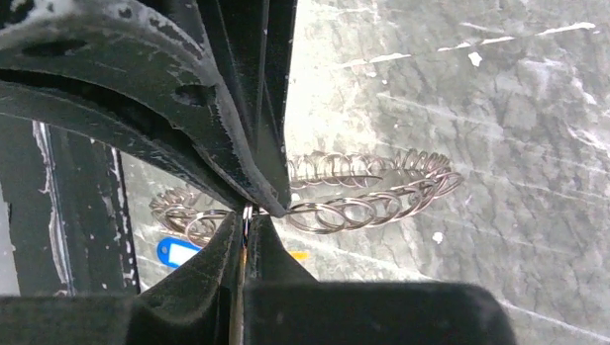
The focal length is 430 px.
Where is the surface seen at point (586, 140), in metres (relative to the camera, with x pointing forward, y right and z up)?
(0.260, 0.161, 0.018)

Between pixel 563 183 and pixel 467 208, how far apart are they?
0.05 metres

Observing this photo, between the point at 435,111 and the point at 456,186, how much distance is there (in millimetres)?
49

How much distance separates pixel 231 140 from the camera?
10.2 cm

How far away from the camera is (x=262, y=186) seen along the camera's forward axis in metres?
0.13

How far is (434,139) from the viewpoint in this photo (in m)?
0.28

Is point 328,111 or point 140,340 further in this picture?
point 328,111

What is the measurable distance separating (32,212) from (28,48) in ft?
1.13

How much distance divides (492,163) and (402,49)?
3.50 inches

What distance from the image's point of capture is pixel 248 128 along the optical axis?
4.71 inches

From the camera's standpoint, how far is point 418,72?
27.4 centimetres

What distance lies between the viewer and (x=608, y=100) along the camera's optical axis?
0.26 m

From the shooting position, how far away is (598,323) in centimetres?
27.0

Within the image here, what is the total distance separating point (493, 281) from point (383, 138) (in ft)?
0.37

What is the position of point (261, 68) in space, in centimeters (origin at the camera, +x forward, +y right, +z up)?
(11.9, -1.2, 2.9)

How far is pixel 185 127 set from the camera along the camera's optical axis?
9.5 centimetres

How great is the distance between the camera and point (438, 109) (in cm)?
27.4

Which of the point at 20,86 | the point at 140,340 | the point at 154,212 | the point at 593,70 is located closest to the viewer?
the point at 140,340

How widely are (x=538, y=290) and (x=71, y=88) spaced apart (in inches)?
11.18

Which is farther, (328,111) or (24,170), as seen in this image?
(24,170)

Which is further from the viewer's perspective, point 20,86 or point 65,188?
point 65,188

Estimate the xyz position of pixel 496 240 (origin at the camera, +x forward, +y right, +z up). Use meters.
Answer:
(0.275, 0.117, -0.042)

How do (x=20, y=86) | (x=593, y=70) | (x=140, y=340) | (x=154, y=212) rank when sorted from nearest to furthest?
(x=140, y=340) → (x=20, y=86) → (x=593, y=70) → (x=154, y=212)
